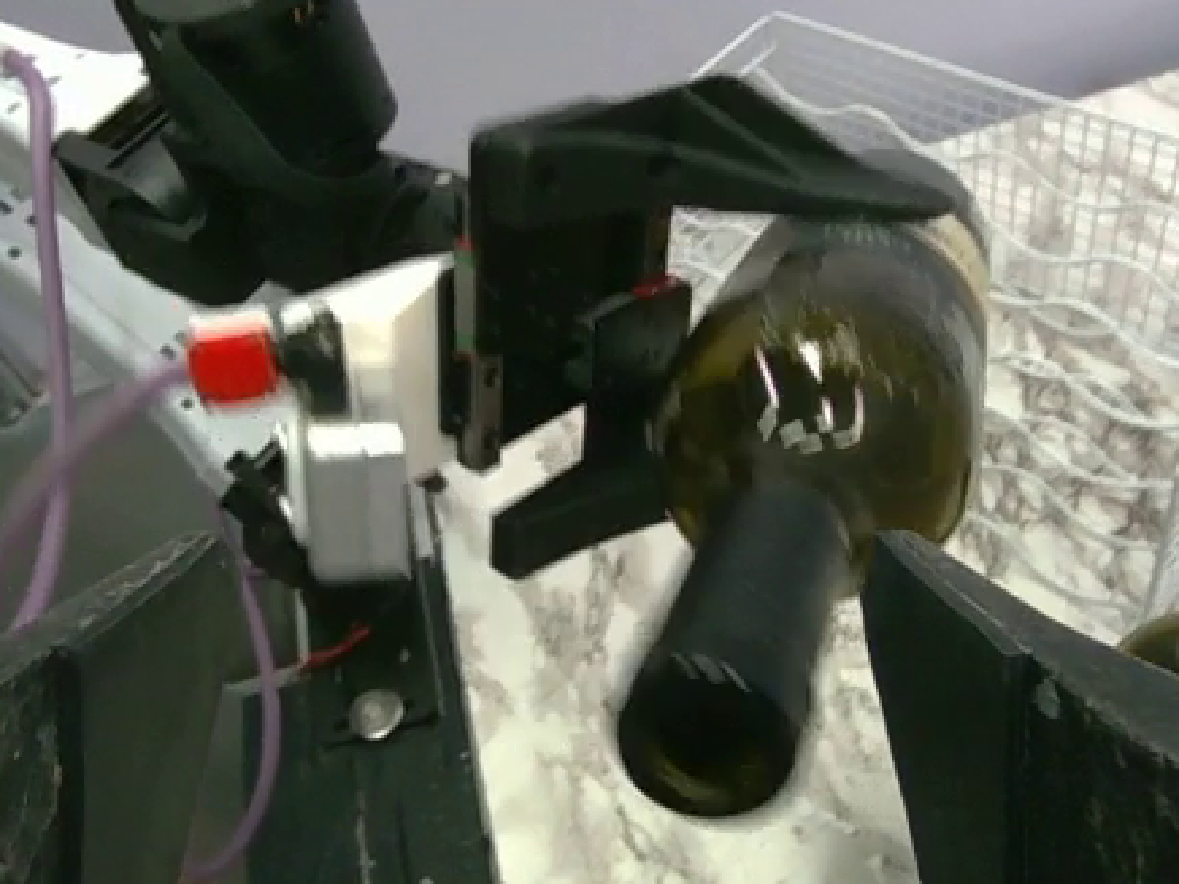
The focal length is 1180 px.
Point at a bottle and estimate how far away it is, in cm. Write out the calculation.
Position in the image: (815, 417)
Edges: (666, 487), (958, 520)
Apparent size = sqrt((958 - 666)^2 + (520 - 487)^2) = 294 px
Physical size: about 6.1 cm
Distance = focal length * physical size / apparent size = 1180 * 6.1 / 294 = 24.5 cm
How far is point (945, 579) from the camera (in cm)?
11.9
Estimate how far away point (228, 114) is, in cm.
32.8
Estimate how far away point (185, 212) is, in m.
0.384
